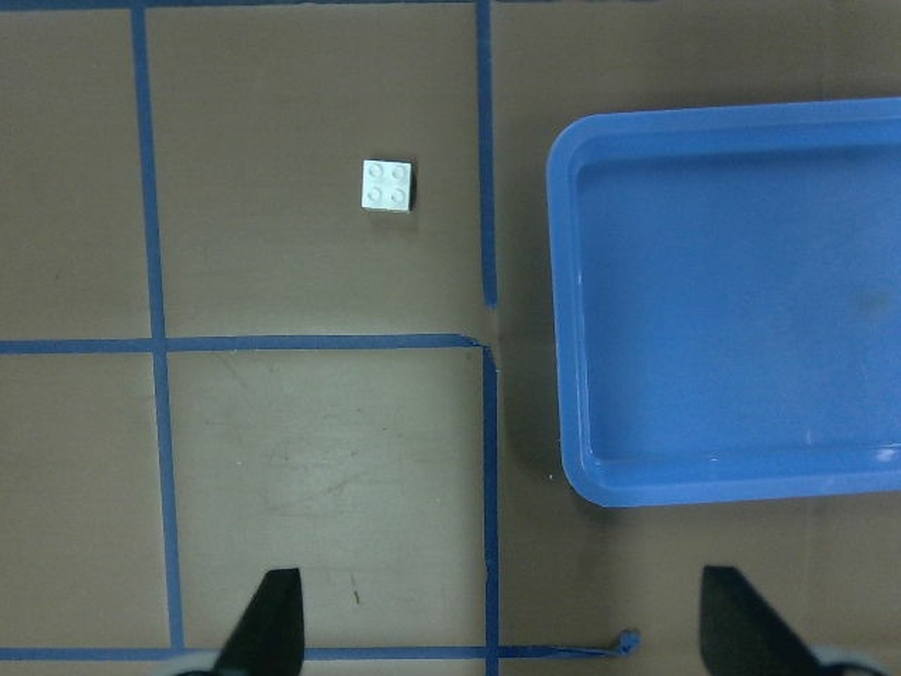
[request] What is the two-direction offset between the gripper axis and the shallow glossy blue plastic tray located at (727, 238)?
Options: left: 181 mm, then up: 95 mm | right: 181 mm, then up: 95 mm | left: 181 mm, then down: 95 mm | right: 181 mm, then down: 95 mm
[reply] right: 181 mm, then up: 95 mm
[request] In gripper-forward terms, how far away is the shallow glossy blue plastic tray from the tips?
Options: 323 mm | 153 mm
[reply] 323 mm
